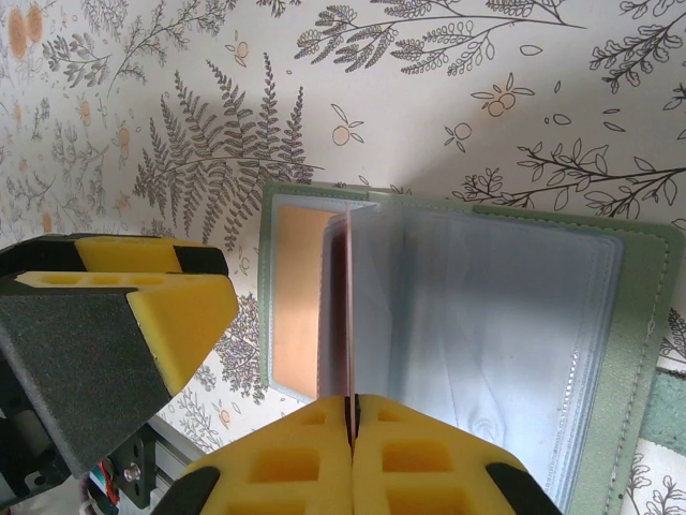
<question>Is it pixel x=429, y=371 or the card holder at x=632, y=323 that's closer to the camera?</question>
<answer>the card holder at x=632, y=323</answer>
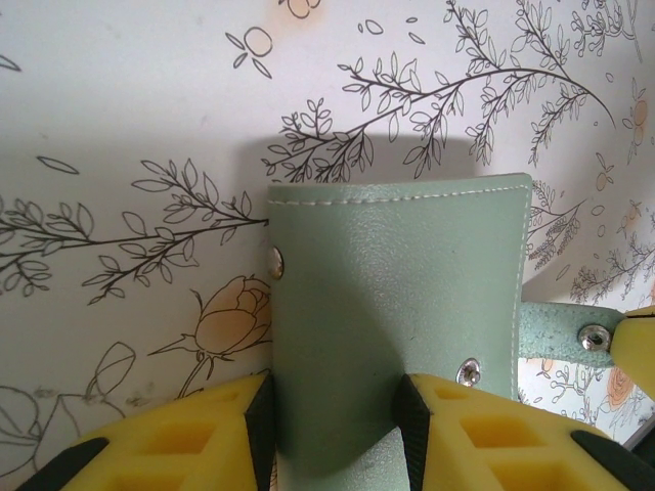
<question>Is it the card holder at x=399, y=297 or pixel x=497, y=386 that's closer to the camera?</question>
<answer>the card holder at x=399, y=297</answer>
